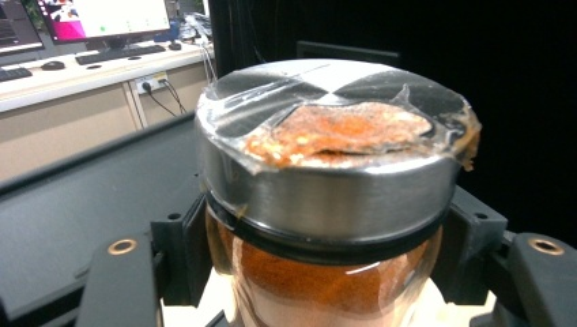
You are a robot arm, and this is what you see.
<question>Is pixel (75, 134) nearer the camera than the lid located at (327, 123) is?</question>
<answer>No.</answer>
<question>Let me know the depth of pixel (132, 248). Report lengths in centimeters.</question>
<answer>About 6.9 cm.</answer>
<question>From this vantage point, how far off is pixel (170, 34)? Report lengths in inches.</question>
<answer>About 71.0 in.</answer>
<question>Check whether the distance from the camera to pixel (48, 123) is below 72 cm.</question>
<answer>No.</answer>
